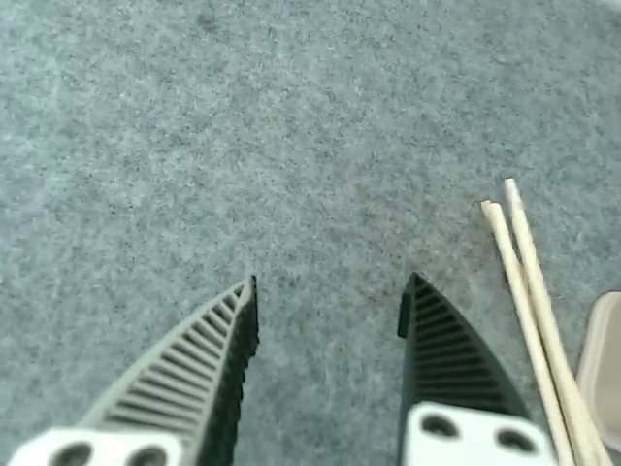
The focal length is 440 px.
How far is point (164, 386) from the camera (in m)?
0.088
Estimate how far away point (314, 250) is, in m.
0.173
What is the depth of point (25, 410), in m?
0.133
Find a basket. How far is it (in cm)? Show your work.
Location: (604, 369)
Edges: (598, 299), (598, 430)
Size in pixels = 430 - 299 = 131 px
Real size ~ 5.6 cm
Depth = focal length * real size / size in pixels = 440 * 5.6 / 131 = 18.8 cm
